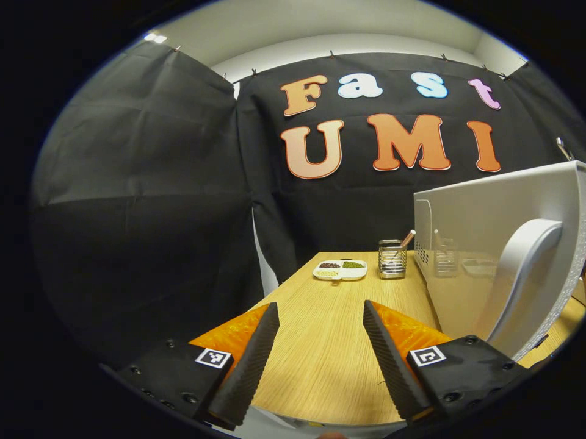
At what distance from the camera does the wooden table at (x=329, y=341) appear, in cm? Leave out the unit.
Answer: 24.3
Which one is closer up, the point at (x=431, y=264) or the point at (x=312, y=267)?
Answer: point at (x=431, y=264)
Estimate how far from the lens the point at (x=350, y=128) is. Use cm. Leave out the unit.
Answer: 79.2
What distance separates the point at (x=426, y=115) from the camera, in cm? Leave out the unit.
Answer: 63.3
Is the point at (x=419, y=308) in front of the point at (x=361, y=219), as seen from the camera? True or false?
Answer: true
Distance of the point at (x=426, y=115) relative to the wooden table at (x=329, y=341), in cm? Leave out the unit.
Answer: 104.0
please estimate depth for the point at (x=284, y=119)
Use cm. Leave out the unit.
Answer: 91.0
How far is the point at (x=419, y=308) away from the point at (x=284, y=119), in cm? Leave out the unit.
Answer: 106.0
